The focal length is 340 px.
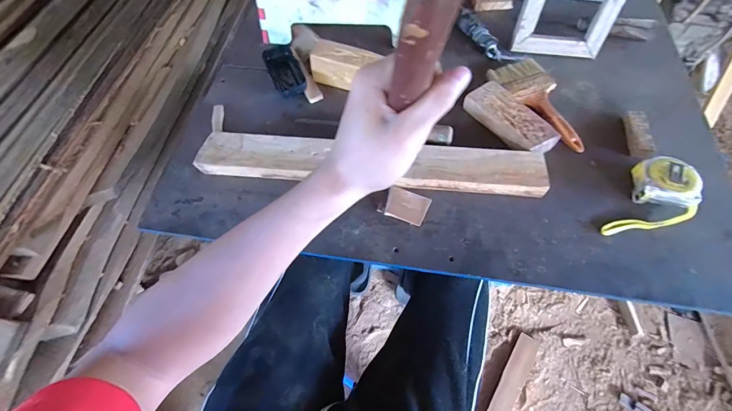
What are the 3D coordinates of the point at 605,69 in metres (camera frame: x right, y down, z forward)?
(0.407, -0.232, 0.570)

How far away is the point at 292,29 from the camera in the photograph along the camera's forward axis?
1.989ft

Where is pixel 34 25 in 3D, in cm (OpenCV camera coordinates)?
(-102.8, -55.9, 104.0)

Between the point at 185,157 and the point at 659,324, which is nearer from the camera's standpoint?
the point at 185,157

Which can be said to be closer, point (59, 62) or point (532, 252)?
point (532, 252)

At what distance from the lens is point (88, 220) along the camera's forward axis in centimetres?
110.4

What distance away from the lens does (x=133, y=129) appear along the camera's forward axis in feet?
3.884

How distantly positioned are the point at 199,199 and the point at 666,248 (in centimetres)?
61.7

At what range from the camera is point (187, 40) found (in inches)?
54.19

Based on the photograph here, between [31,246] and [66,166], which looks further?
[66,166]

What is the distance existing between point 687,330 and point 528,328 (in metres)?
0.510

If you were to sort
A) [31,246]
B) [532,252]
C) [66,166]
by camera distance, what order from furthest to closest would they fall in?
[66,166] → [31,246] → [532,252]

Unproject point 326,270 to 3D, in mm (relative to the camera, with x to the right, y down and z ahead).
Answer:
(-67, 110, 564)

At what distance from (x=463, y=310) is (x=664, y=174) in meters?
0.327

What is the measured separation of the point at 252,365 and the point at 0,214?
3.146ft

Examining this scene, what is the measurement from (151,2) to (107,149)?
24.95 inches

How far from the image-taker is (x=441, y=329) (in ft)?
1.701

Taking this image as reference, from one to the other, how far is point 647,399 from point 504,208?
1001 mm

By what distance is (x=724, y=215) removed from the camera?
1.434 feet

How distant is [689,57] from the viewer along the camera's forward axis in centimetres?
117.8

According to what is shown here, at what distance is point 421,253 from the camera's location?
1.394 feet

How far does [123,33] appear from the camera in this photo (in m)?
1.237

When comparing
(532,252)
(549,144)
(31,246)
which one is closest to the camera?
(532,252)
